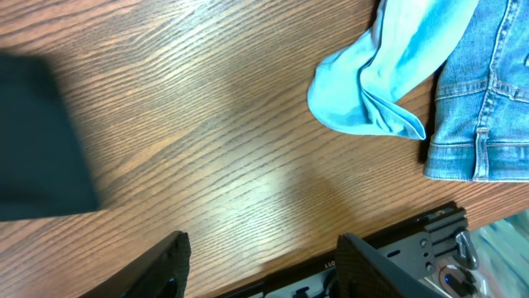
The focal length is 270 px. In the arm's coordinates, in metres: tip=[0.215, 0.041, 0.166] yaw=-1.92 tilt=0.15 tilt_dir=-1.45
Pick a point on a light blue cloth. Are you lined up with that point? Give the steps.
Light blue cloth: pixel (368, 74)
Where the gripper would land: (238, 120)
Error right in the picture ≈ 0.116 m
Error up in the picture ≈ 0.044 m
Picture right, in the arm's axes = (cos(yaw), sin(yaw)) = (cos(-1.92), sin(-1.92)) = (-0.342, -0.940)
Picture up, in the arm's axes = (-sin(yaw), cos(yaw)) = (0.940, -0.342)
Move = error right * picture right + error up * picture up = 0.116 * (-0.342, -0.940) + 0.044 * (0.940, -0.342) = (0.002, -0.124) m
Goal = tip + move = (0.215, 0.041) + (0.002, -0.124) = (0.217, -0.083) m
Distance to move = sqrt(0.002^2 + (-0.124)^2) = 0.124 m
Lined up (within 0.02 m)? 0.124 >= 0.02, so no
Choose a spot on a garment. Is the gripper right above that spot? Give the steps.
Garment: pixel (46, 189)
Where the gripper would land: (238, 120)
Error right in the picture ≈ -0.190 m
Error up in the picture ≈ -0.066 m
Picture right, in the arm's axes = (cos(yaw), sin(yaw)) = (cos(-1.92), sin(-1.92)) = (-0.342, -0.940)
Picture up, in the arm's axes = (-sin(yaw), cos(yaw)) = (0.940, -0.342)
Move = error right * picture right + error up * picture up = -0.190 * (-0.342, -0.940) + (-0.066) * (0.940, -0.342) = (0.003, 0.201) m
Goal = tip + move = (0.215, 0.041) + (0.003, 0.201) = (0.218, 0.242) m
Distance to move = sqrt(0.003^2 + 0.201^2) = 0.201 m
Lined up (within 0.02 m)? 0.201 >= 0.02, so no
